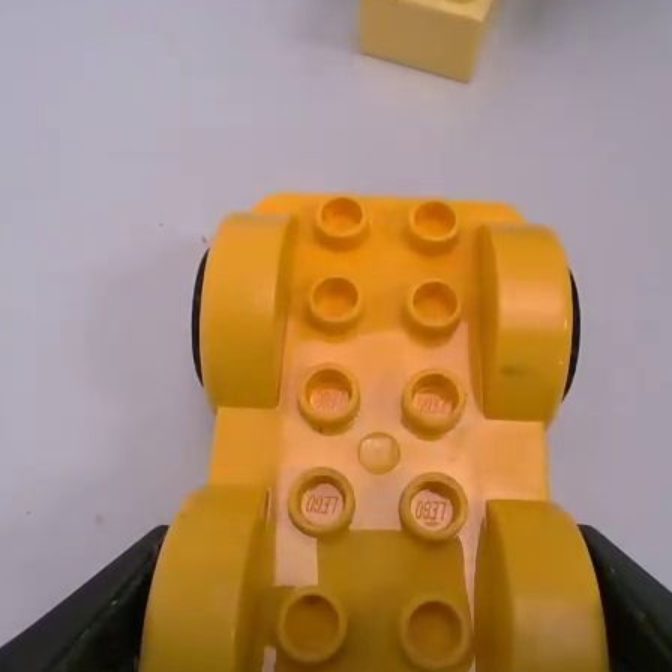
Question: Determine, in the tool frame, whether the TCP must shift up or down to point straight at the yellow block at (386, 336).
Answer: up

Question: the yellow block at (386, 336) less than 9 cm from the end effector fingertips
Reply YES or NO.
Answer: YES

